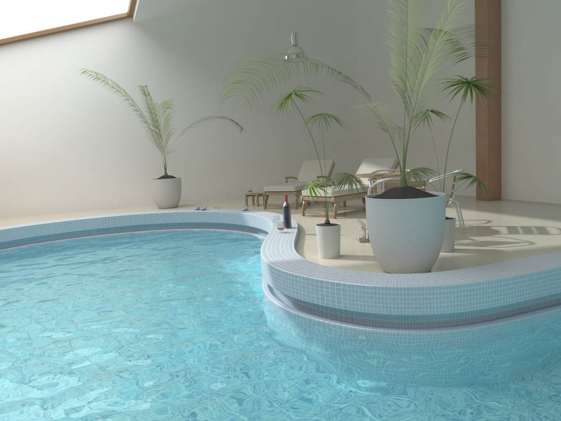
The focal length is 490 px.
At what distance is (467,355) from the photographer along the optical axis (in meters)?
3.02

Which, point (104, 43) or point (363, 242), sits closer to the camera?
point (363, 242)

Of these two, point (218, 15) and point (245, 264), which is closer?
point (245, 264)

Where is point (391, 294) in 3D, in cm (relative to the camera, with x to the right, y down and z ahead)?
(79, 59, 343)

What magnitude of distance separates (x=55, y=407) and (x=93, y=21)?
9.84 metres

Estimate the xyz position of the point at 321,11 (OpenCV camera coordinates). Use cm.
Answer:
(105, -512, 1250)

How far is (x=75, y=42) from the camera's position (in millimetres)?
10575

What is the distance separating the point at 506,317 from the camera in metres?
3.64

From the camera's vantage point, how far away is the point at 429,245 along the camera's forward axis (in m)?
3.86

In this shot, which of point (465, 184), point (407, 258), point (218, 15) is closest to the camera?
point (407, 258)

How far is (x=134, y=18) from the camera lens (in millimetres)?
10619

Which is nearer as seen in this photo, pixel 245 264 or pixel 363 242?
pixel 363 242

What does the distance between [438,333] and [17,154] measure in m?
9.91

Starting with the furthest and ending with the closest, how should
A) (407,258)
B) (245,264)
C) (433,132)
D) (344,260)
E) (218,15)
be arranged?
1. (218,15)
2. (433,132)
3. (245,264)
4. (344,260)
5. (407,258)

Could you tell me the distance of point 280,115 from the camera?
12.4 meters

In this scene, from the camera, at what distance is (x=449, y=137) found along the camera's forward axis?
987 cm

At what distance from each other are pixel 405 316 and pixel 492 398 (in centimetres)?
107

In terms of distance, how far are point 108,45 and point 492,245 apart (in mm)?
9298

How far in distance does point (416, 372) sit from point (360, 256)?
2004 millimetres

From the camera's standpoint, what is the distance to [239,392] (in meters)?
2.71

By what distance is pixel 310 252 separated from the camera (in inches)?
200

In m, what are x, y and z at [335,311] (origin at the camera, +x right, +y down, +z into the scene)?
(0.43, 0.79, 3.79)

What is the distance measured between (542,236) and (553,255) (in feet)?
4.43
